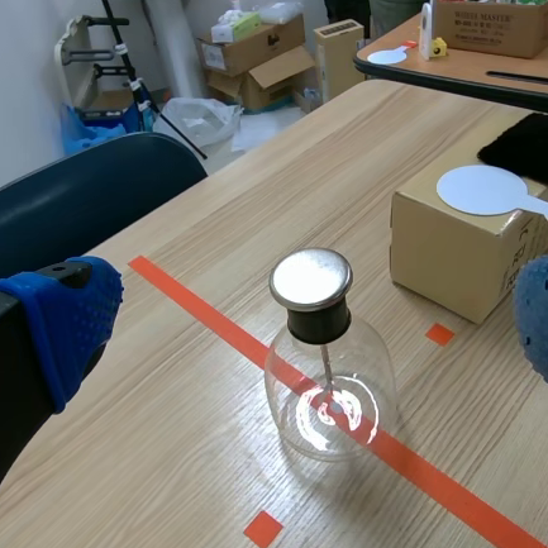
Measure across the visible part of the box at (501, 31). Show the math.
Actual size ≈ 8.0 cm
Endpoints: (499, 4), (503, 55)
Apparent size = √((503 − 499)² + (55 − 4)²) = 51 px
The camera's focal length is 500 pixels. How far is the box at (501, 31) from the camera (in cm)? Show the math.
Distance = focal length × actual size ÷ apparent size = 500 × 8.0 ÷ 51 = 78.4 cm
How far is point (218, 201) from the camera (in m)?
0.642
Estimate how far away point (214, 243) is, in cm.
57.8
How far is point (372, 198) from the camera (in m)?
0.599
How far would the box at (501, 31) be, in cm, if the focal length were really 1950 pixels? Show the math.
Distance = focal length × actual size ÷ apparent size = 1950 × 8.0 ÷ 51 = 305.9 cm
